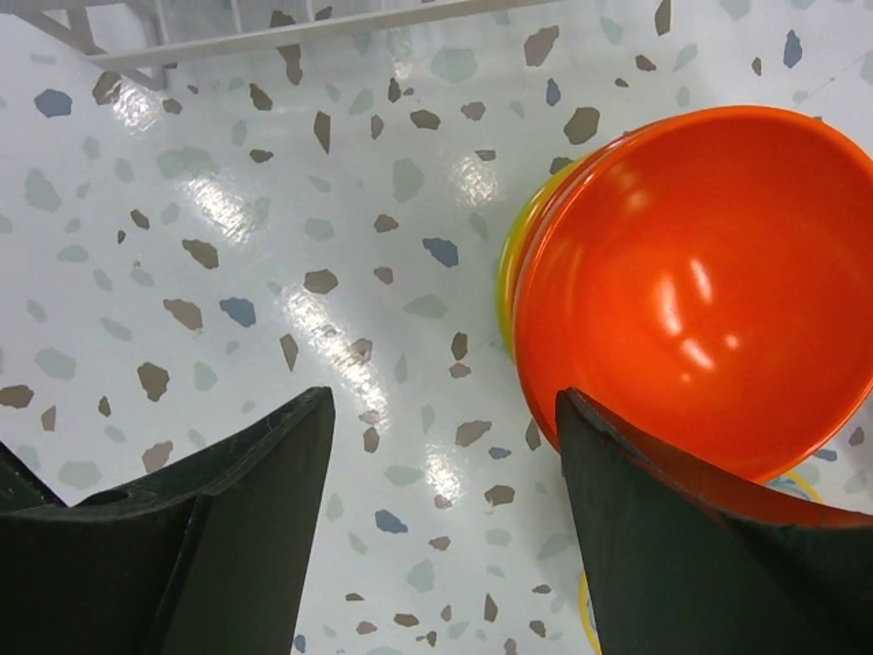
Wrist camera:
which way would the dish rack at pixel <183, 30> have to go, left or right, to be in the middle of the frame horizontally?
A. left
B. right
B
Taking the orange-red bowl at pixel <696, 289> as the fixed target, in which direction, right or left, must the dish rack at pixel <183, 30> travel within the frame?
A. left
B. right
B
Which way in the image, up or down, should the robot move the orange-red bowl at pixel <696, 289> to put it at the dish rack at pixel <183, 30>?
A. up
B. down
A
